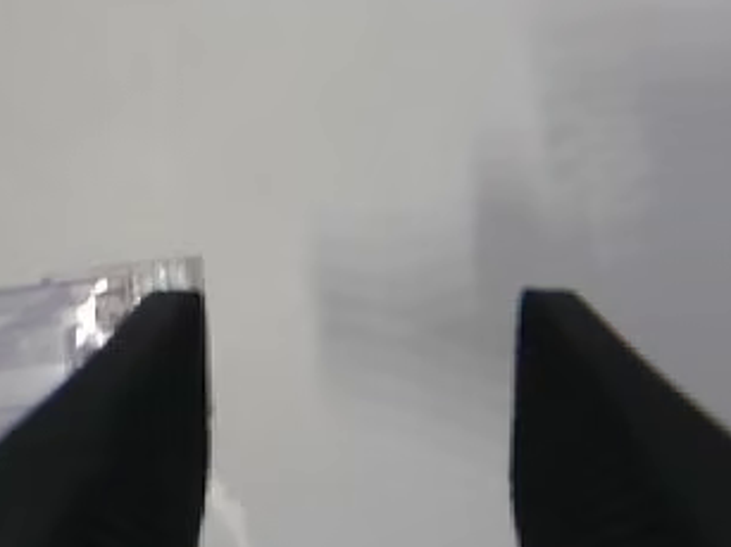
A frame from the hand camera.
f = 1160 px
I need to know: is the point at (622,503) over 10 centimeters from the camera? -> No
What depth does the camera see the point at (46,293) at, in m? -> 0.285 meters
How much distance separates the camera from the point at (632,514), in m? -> 0.083 meters
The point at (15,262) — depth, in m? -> 0.285 meters
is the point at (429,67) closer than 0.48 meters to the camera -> Yes
